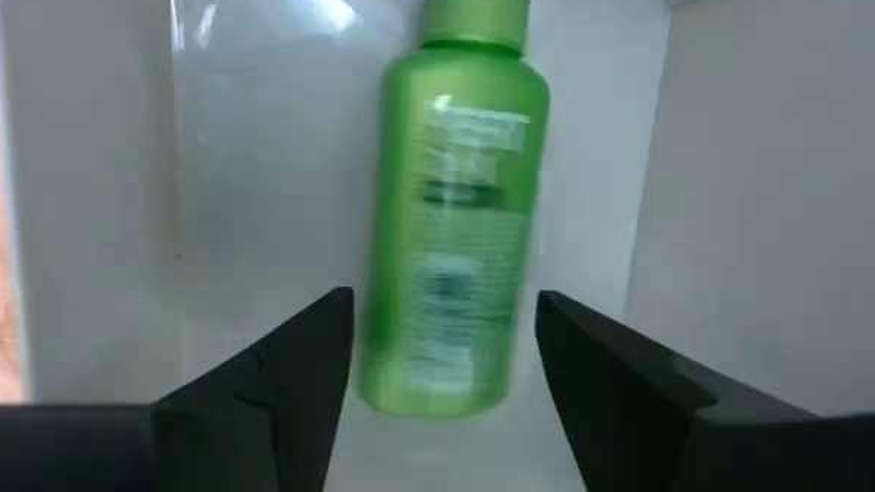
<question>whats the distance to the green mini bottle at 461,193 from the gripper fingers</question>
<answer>2.7 centimeters.</answer>
